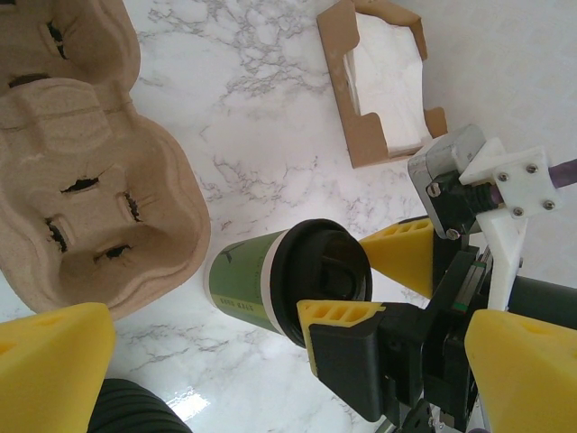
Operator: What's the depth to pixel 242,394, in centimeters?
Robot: around 32.2 centimeters
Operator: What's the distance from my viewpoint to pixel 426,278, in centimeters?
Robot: around 23.7 centimeters
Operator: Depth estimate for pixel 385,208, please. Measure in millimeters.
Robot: around 524 millimeters
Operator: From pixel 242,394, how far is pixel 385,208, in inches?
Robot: around 12.8 inches
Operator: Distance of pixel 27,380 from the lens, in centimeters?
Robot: around 6.6 centimeters
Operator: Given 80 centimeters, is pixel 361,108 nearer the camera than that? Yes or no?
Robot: yes
